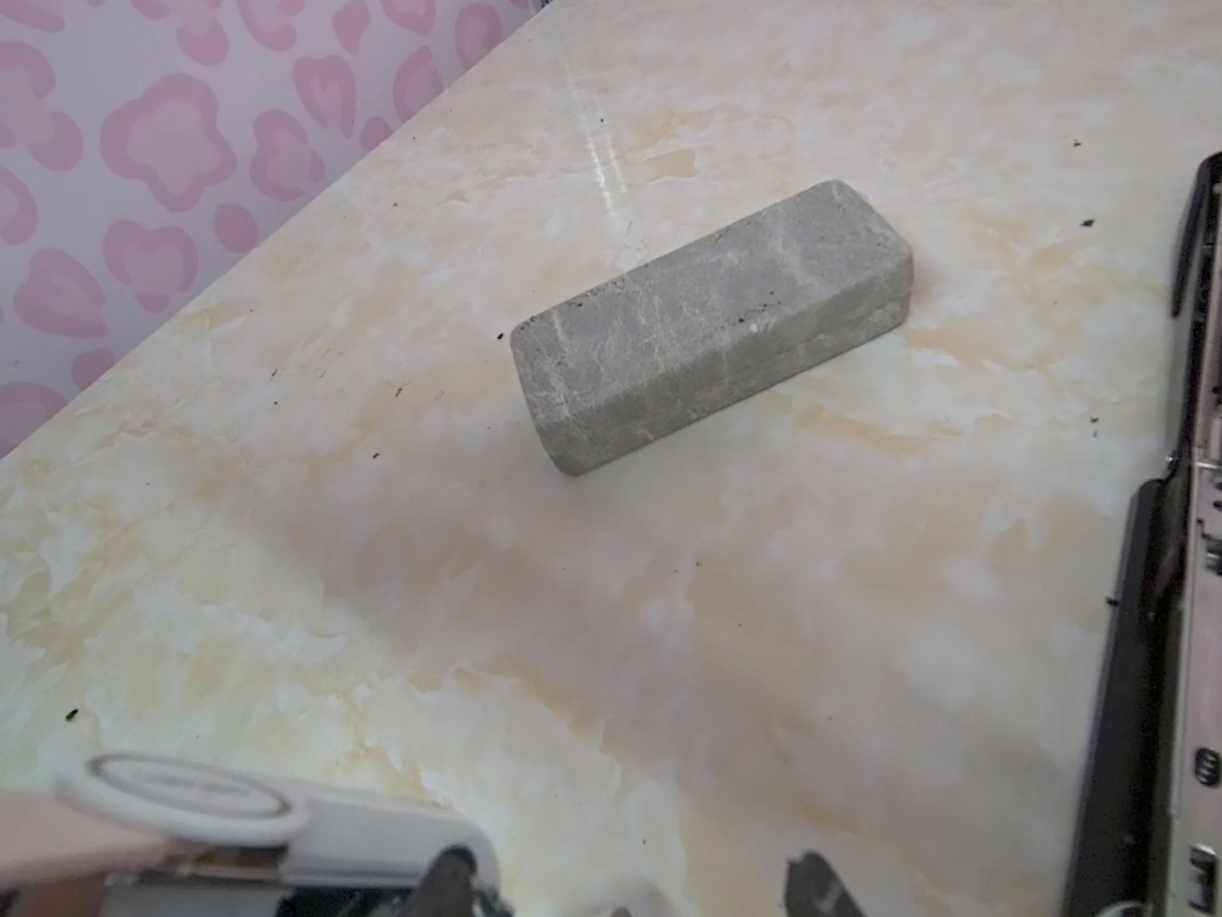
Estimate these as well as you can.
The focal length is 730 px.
[request] Looking at the grey speckled block seen at (789, 287), how wide is it?
[reply] About 0.067 meters.
[request] Give me a length estimate for the grey speckled block seen at (789, 287).
[reply] 0.158 meters end to end.
[request] Say the depth of the grey speckled block seen at (789, 287).
[reply] The grey speckled block seen at (789, 287) sits about 0.284 meters away.
